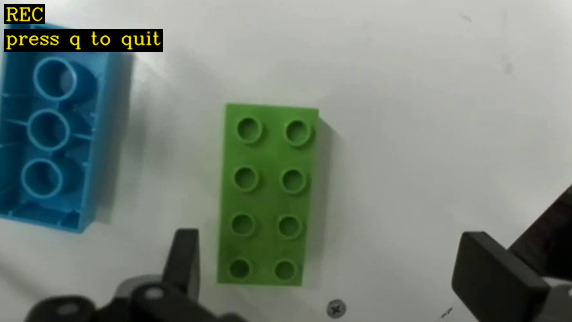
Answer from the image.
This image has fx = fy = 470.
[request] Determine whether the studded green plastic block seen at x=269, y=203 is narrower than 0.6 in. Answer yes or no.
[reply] No
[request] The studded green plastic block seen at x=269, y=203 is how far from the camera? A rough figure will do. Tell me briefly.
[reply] I'd say 7 in.
